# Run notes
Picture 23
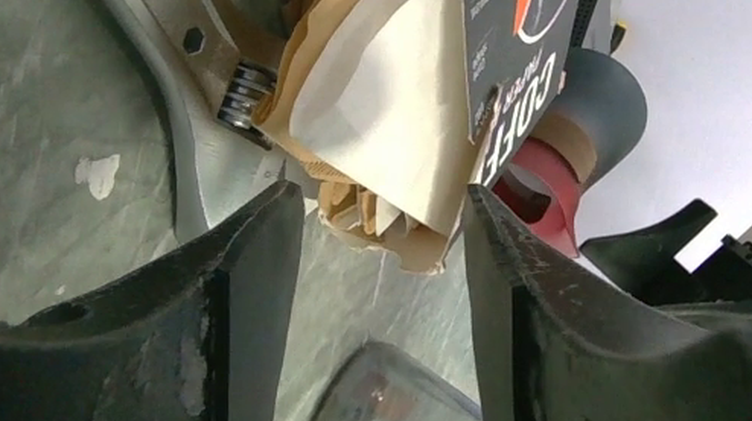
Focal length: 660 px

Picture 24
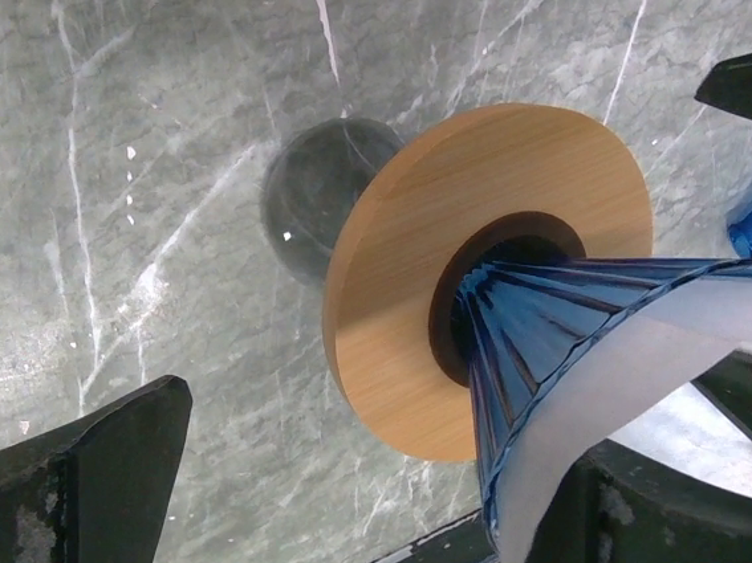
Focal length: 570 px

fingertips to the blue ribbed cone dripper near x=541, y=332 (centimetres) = 5.3
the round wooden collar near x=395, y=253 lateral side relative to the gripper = right
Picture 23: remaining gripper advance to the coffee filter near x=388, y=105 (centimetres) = 2.7
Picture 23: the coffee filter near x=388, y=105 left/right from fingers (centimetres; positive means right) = +0.1
